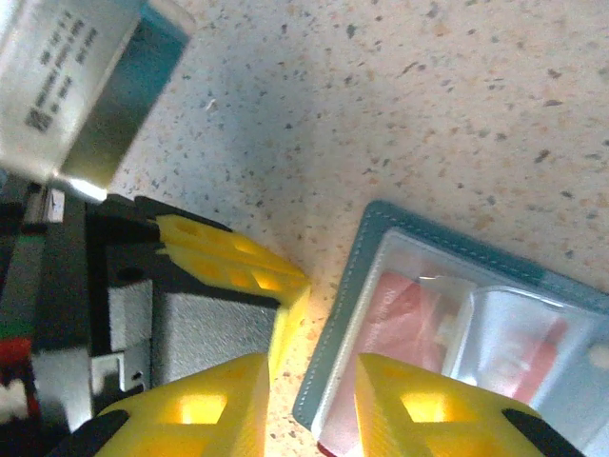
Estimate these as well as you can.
Question: distance camera point [152, 162]
Use metres.
Answer: Point [152, 162] sits about 0.191 m away.

Question: Check which of point [363, 339] and point [166, 174] is farther from the camera.
Answer: Point [166, 174], I'd say.

Question: Can you tell me which is farther away, point [324, 86] or point [17, 312]?
Answer: Point [324, 86], it's more distant.

